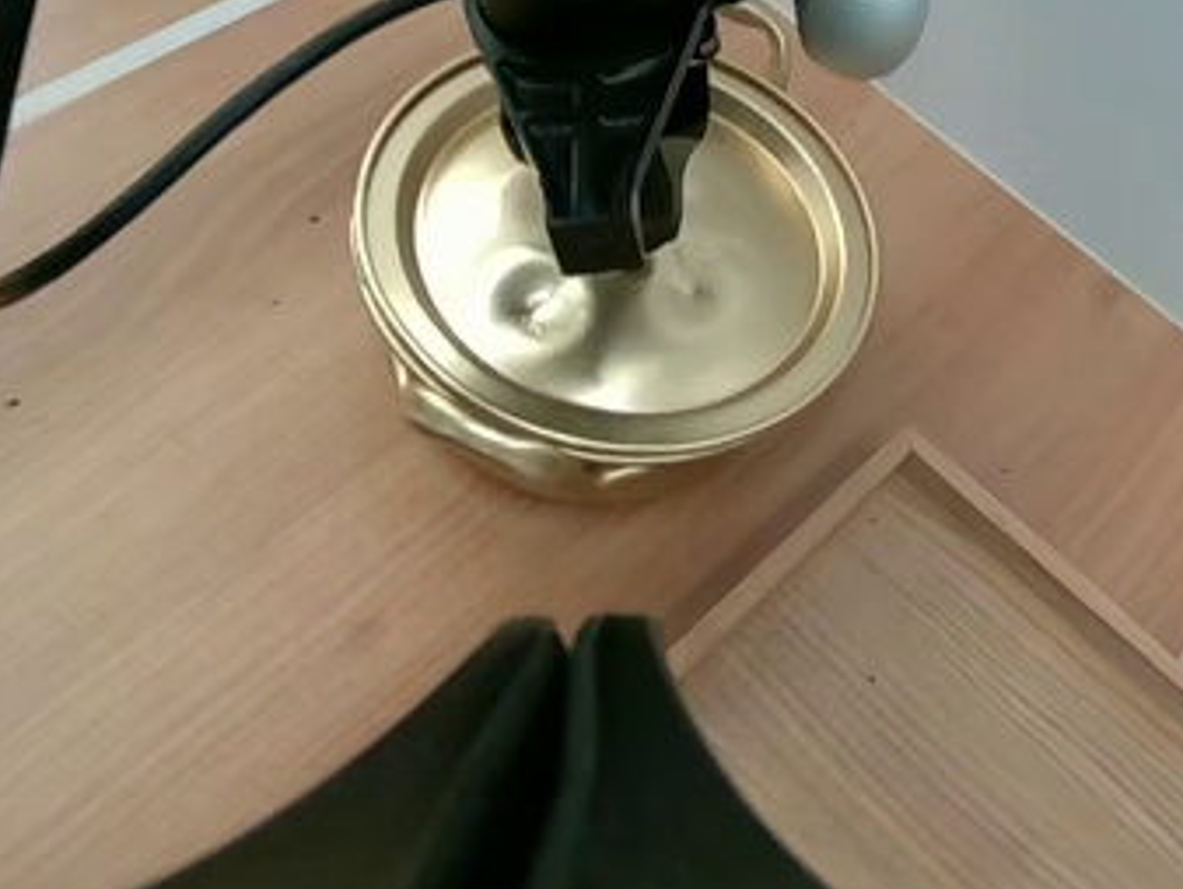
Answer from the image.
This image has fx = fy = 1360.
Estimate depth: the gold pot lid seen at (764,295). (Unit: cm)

43.9 centimetres

